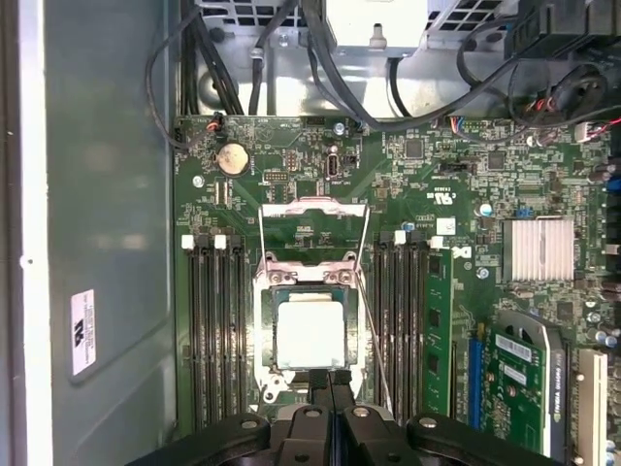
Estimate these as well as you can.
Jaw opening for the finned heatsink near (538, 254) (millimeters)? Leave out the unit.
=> 48
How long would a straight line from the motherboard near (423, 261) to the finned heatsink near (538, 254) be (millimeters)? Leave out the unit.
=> 79
